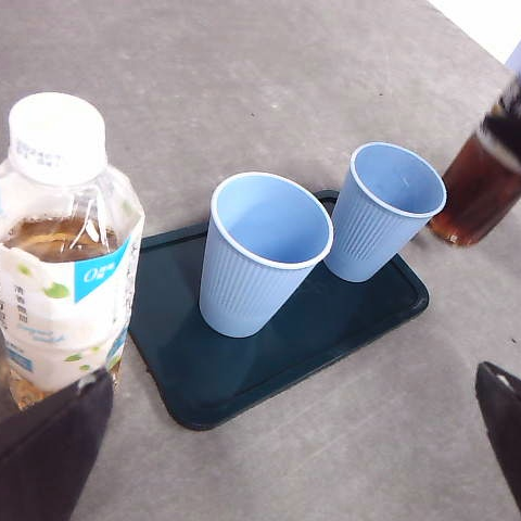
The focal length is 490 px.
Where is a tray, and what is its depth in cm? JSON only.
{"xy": [212, 375], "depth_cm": 36.0}
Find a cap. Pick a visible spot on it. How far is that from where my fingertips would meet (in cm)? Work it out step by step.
Where the fingertips would meet: pixel (299, 379), depth: about 12.3 cm
Cap: pixel (56, 129), depth: about 16.7 cm
Ahead = object depth - fingertip depth = 16.7 - 12.3 = 4.4 cm
Right of the fingertips: about -8.1 cm
Down from the fingertips: about -7.4 cm
Total distance = sqrt(ahead^2 + right^2 + down^2) = sqrt(4.4^2 + (-8.1)^2 + (-7.4)^2) = 11.8 cm
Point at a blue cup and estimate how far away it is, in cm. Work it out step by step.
Position in the image: (392, 192)
Edge pixels: (345, 181), (405, 243)
Apparent size = sqrt((405 - 345)^2 + (243 - 181)^2) = 86 px
True size: about 7.3 cm
Distance from the camera = focal length * true size / apparent size = 490 * 7.3 / 86 = 41.6 cm
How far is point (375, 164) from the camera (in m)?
0.426
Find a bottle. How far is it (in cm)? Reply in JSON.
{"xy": [60, 214], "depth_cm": 18.3}
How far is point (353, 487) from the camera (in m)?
0.347
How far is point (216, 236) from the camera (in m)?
0.303
